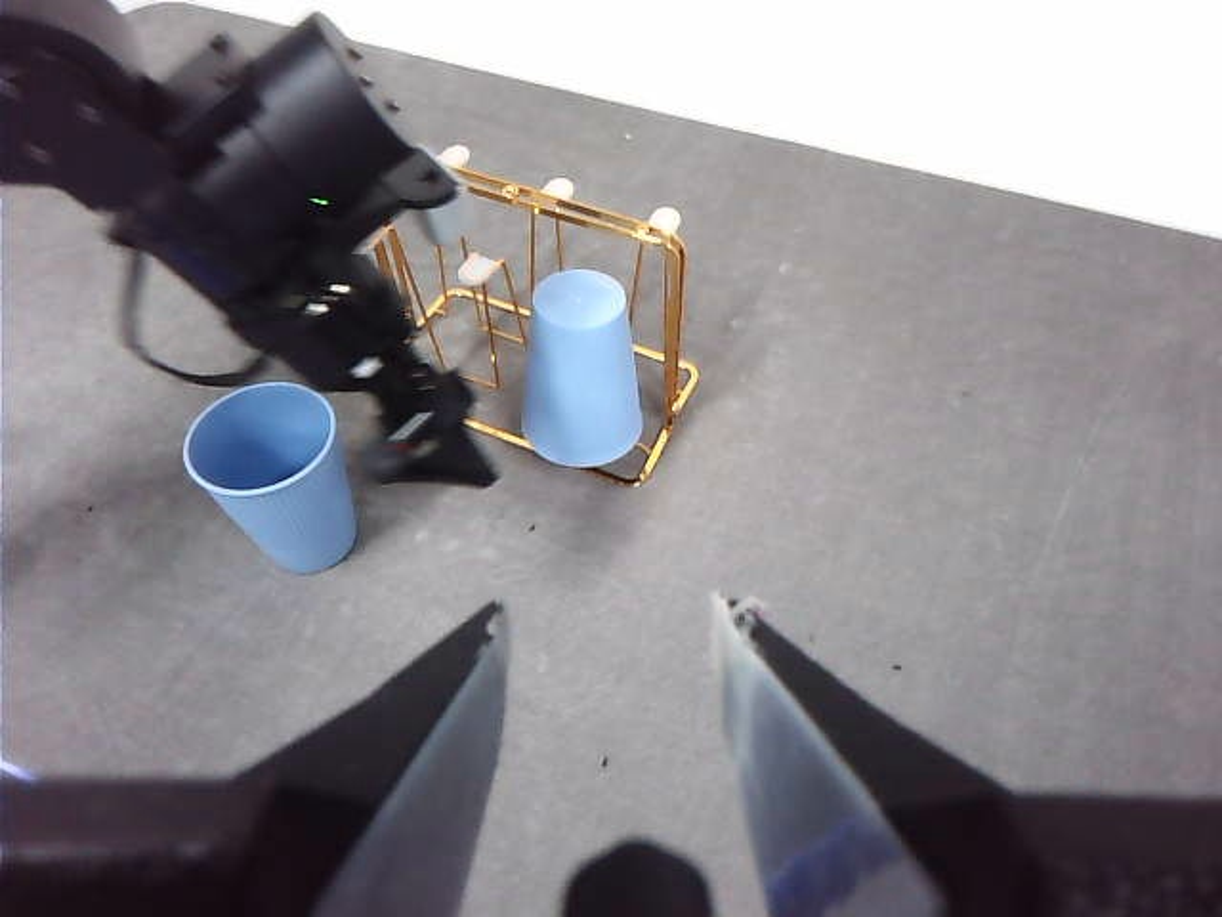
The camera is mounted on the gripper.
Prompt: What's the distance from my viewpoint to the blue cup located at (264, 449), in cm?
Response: 54.0 centimeters.

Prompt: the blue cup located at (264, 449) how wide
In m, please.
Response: 0.078 meters.

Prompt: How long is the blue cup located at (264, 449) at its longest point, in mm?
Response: 115 millimeters.

